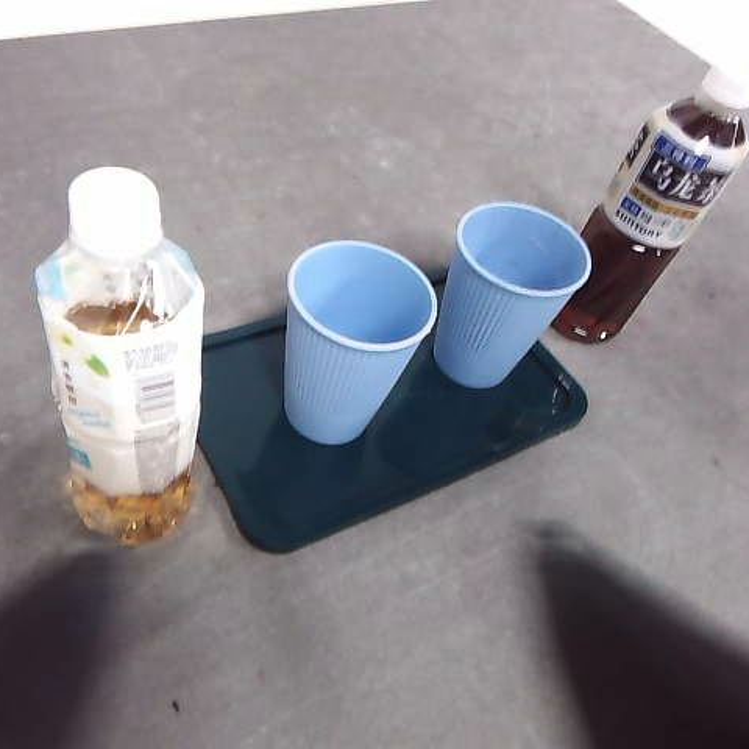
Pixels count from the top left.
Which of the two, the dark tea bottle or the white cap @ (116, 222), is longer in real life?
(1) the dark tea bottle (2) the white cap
1

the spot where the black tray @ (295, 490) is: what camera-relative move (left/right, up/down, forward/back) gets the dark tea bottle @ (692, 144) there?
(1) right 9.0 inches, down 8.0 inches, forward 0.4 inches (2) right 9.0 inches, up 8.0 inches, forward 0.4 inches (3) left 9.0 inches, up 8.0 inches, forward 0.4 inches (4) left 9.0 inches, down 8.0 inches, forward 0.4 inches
4

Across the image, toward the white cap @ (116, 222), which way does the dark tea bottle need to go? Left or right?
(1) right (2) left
2

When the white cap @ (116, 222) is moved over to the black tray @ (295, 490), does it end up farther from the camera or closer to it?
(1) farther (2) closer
1

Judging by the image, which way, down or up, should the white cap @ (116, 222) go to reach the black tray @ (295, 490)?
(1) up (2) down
2

